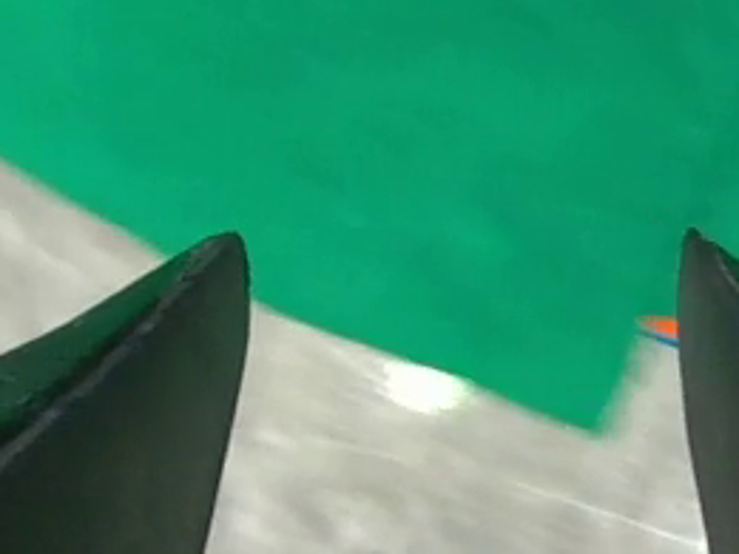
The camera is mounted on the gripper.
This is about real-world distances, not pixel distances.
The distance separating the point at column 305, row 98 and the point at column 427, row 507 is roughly 16.3cm.
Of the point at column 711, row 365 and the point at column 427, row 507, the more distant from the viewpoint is the point at column 427, row 507.
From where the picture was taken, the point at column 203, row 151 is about 28.6cm away.
